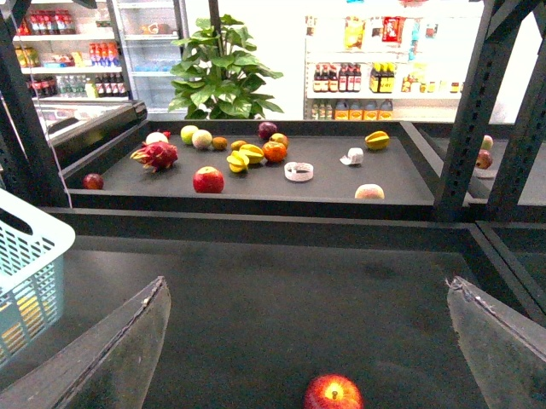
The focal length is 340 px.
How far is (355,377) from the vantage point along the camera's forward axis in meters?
0.535

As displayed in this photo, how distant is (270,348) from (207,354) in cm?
10.9

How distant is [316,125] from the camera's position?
1.518 metres

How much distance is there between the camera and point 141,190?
1097 millimetres

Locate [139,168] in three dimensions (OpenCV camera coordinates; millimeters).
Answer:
(-495, -149, 1253)

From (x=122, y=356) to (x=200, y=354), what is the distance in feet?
1.821

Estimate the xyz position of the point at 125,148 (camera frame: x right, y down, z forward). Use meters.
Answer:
(-0.597, -0.243, 1.369)

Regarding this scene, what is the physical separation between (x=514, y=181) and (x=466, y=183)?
0.113m

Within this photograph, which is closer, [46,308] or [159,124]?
[46,308]

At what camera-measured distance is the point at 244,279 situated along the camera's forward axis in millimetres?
732

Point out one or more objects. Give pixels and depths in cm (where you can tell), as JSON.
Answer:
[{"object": "red apple", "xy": [333, 394], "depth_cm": 43.8}, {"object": "basket", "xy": [30, 256]}]

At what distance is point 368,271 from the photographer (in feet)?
2.445

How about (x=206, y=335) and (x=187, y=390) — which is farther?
(x=206, y=335)

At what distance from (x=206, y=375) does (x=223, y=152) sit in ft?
3.156

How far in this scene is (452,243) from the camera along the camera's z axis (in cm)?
78.4

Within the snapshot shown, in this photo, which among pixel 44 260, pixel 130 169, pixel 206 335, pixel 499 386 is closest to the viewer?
pixel 499 386

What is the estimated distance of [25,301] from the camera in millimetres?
416

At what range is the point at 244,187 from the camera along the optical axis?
1.103 meters
